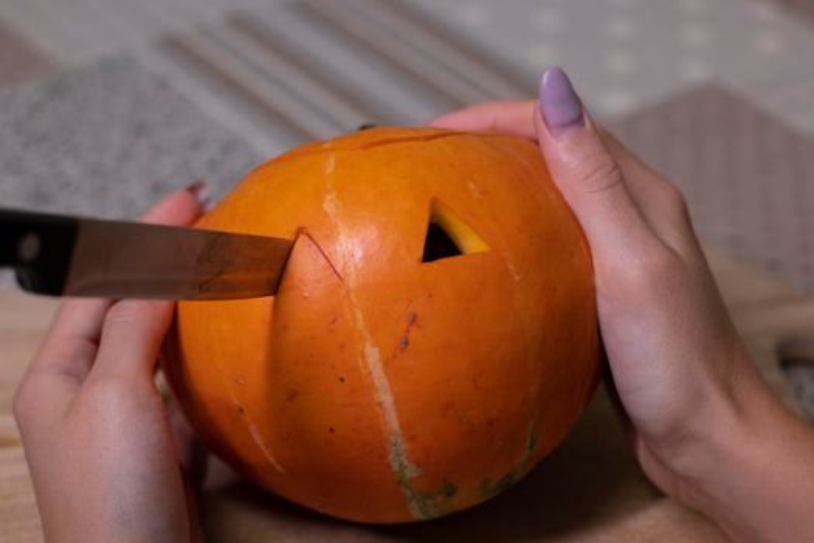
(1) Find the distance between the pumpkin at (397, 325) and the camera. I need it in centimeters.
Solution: about 53.6 cm
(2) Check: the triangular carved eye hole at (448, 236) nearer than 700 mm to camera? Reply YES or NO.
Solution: YES
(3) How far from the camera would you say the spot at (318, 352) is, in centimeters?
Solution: about 53.9 cm
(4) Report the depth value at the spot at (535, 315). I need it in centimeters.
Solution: about 55.2 cm
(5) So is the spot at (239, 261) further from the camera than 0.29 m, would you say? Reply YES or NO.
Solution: YES
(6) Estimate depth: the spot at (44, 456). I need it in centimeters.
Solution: about 58.1 cm
